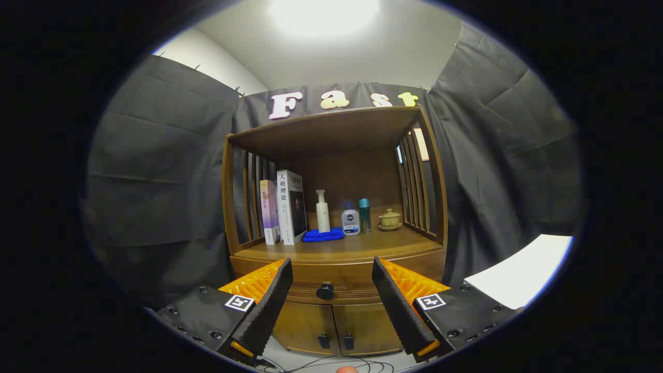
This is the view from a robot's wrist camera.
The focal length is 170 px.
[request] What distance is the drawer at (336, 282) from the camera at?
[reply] 33.7 centimetres.
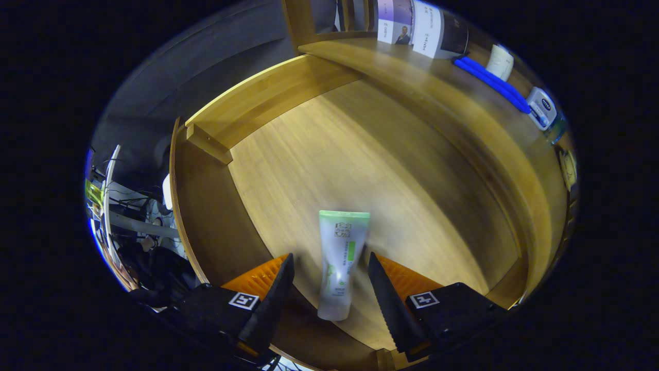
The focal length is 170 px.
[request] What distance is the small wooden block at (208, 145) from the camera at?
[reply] 18.4 centimetres.
